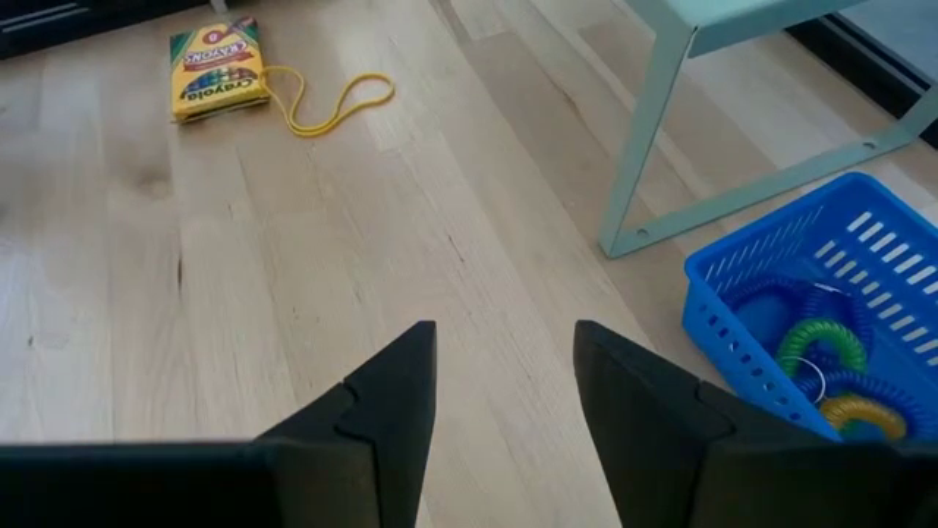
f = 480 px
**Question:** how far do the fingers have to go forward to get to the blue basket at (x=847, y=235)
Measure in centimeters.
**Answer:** 14.3

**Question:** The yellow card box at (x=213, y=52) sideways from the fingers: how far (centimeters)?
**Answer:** 21.9 left

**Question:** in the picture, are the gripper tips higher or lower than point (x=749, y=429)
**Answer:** higher

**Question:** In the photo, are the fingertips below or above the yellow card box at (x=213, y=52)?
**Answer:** below

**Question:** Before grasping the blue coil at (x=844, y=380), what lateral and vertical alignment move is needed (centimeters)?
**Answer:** 16.2 right; 7.1 down

